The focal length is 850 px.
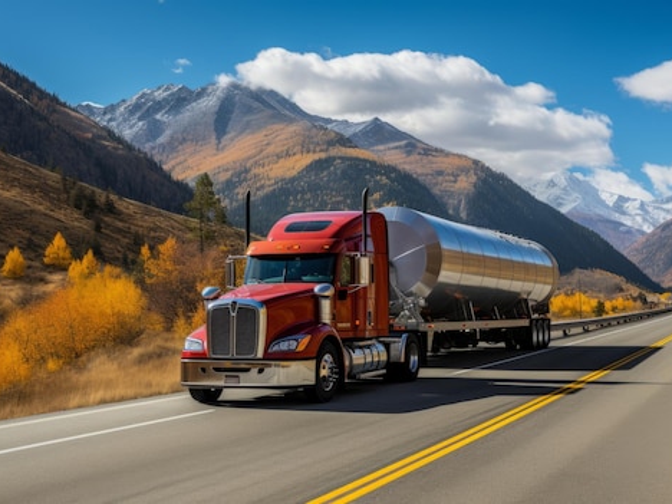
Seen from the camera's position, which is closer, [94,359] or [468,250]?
[468,250]

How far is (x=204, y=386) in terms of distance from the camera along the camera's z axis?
1414cm

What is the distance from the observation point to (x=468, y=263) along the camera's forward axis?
24.1m

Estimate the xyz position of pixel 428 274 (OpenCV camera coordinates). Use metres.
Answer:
(2.36, 0.59, 21.54)

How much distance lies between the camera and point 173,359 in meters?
25.9

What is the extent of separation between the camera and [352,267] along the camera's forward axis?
632 inches

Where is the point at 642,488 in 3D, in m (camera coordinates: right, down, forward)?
(2.84, 2.20, 7.83)

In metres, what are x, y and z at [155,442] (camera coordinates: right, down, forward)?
(-2.23, 2.37, 10.50)

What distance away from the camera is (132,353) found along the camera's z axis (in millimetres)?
34665

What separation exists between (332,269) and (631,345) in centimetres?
2098

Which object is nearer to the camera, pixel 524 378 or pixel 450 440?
pixel 450 440

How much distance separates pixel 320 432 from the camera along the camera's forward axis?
1118cm

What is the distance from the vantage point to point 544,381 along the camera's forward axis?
1856cm

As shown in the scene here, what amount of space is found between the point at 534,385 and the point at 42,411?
9.66 meters

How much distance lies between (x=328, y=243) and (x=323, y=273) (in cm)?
65

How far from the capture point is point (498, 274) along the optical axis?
26.9 m

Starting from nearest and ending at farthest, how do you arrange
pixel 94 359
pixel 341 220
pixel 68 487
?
1. pixel 68 487
2. pixel 341 220
3. pixel 94 359

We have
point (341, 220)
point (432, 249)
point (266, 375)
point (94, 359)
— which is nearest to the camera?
point (266, 375)

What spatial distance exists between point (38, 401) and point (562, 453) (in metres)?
10.3

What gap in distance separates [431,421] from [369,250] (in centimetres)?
593

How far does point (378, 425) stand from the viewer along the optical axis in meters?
11.8

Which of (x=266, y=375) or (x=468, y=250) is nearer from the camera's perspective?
(x=266, y=375)

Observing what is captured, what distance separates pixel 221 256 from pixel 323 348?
46.9 metres
